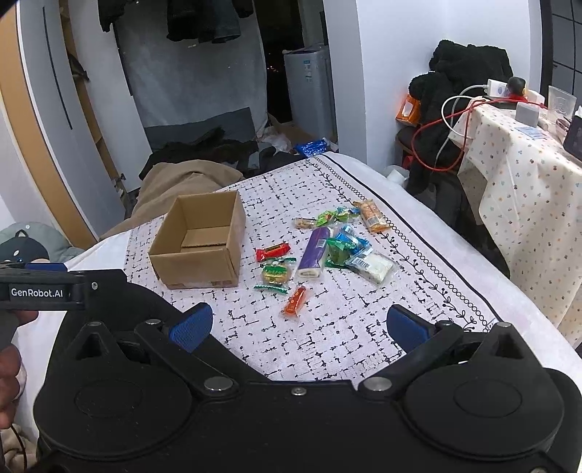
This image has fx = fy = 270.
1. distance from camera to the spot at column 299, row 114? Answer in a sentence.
In this image, the depth of the spot at column 299, row 114 is roughly 178.1 cm.
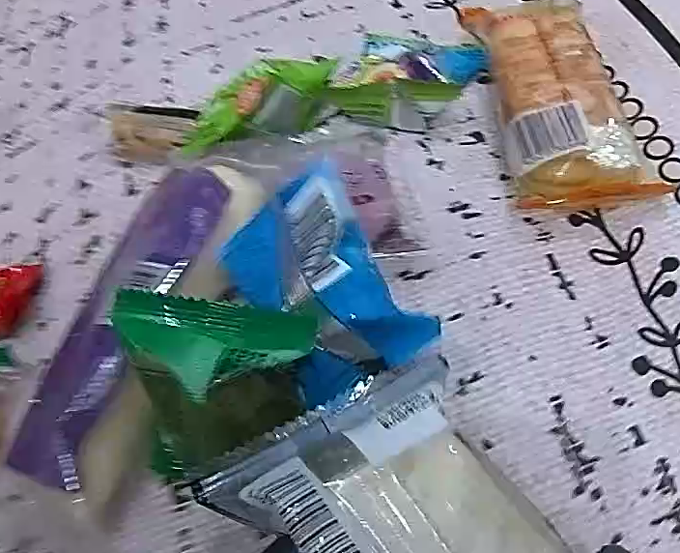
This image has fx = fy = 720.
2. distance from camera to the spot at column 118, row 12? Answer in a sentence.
In this image, the depth of the spot at column 118, row 12 is roughly 36.8 cm.
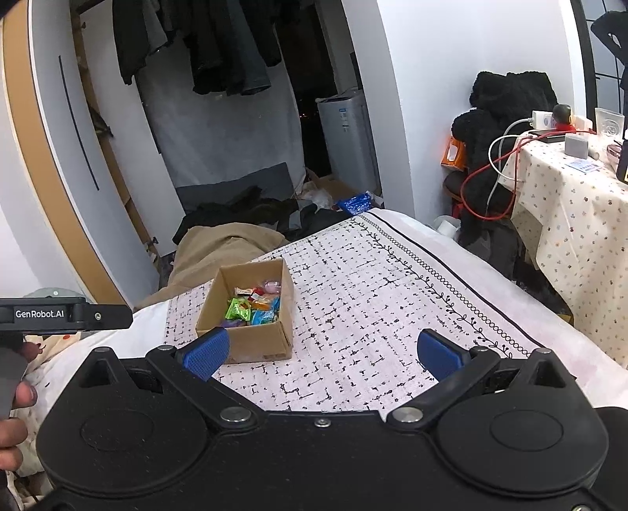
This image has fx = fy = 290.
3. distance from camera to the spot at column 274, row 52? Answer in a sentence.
In this image, the depth of the spot at column 274, row 52 is roughly 118.2 cm.
